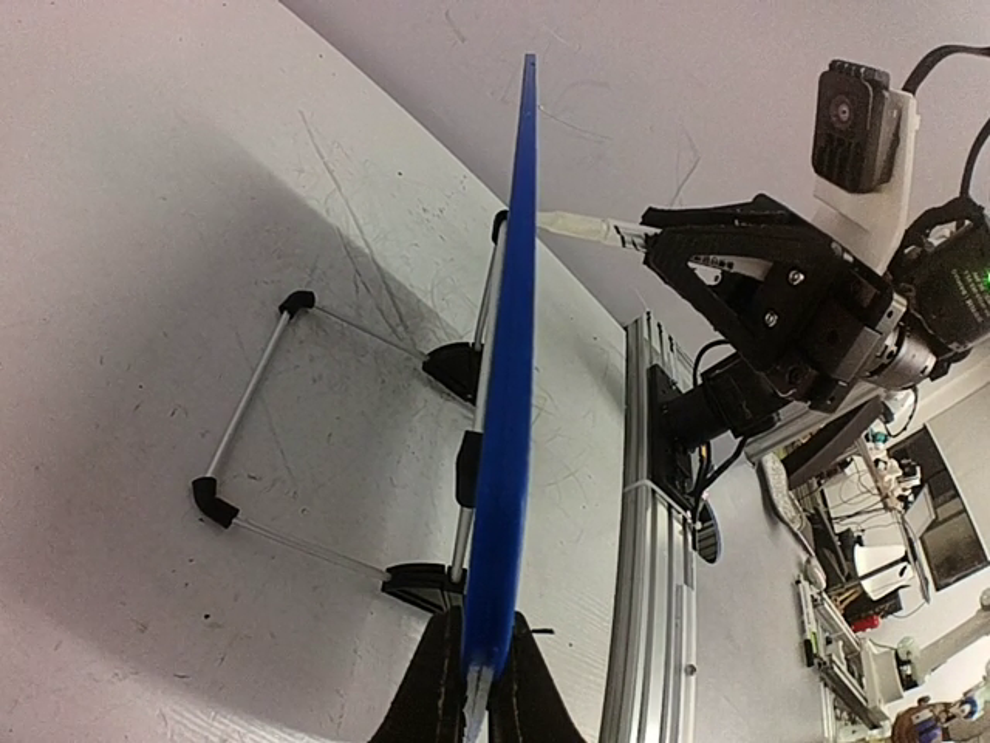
the blue strip distance from fingertips: 47 millimeters
